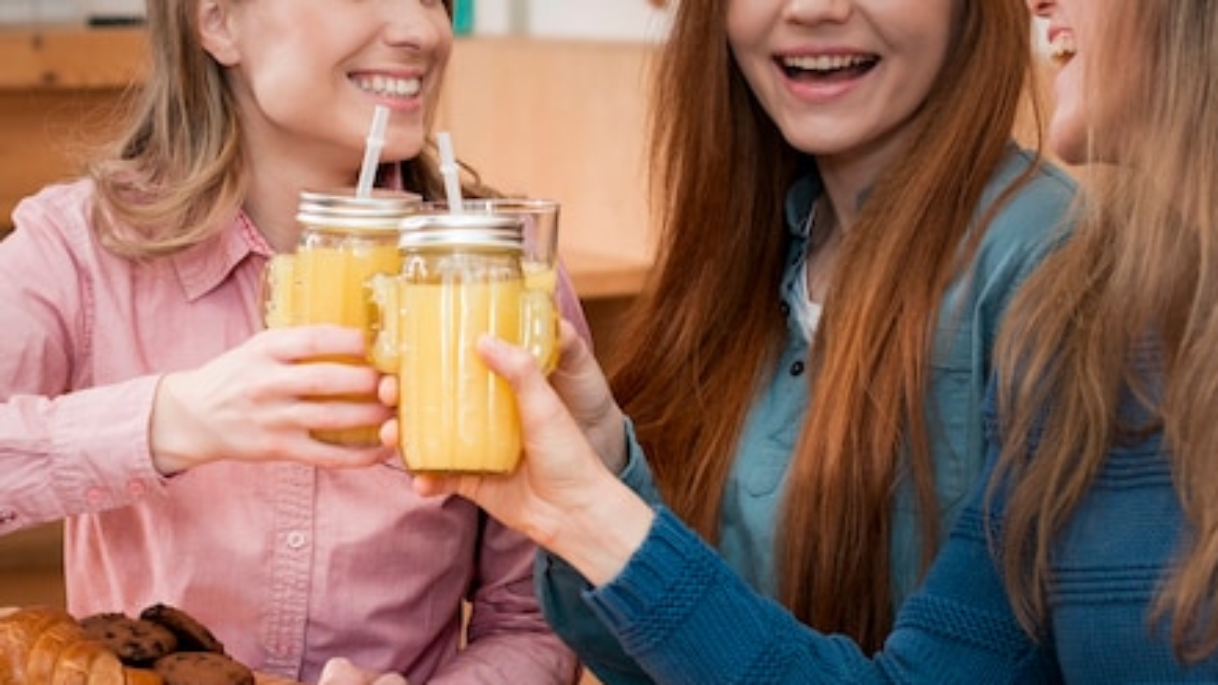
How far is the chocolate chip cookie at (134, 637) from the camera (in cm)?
243.3
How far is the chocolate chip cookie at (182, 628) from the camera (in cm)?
247.7
